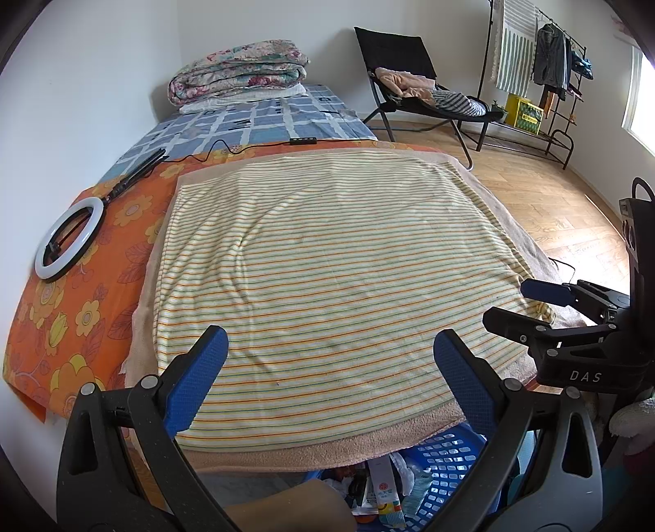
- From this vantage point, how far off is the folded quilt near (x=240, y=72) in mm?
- about 946 mm
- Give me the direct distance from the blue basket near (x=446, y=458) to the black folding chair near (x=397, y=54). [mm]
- about 1928 mm
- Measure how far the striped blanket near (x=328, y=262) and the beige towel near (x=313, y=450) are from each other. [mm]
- about 215 mm
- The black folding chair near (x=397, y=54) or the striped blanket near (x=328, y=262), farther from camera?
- the black folding chair
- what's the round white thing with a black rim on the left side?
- a ring light
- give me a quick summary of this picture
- A bedroom seen from between black and blue grippers, with a striped cloth spread over a bed, a ring light and folded quilt on the bed, and a chair and clothes rack behind it.
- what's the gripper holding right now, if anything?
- nothing, the jaws are empty
